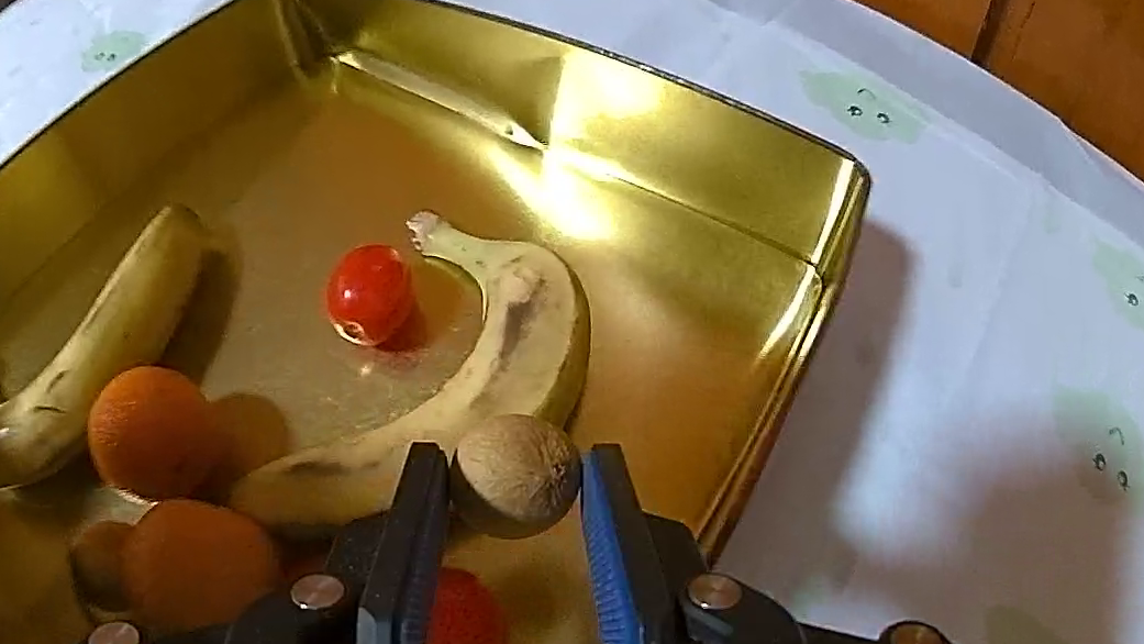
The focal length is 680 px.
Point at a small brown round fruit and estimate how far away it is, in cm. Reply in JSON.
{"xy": [518, 469], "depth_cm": 11.5}
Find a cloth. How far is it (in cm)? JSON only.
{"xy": [1062, 440], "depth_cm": 17.9}
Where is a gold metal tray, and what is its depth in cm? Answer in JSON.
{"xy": [317, 112], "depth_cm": 29.2}
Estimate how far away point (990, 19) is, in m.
0.296
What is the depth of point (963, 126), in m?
0.273
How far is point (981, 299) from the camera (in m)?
0.216
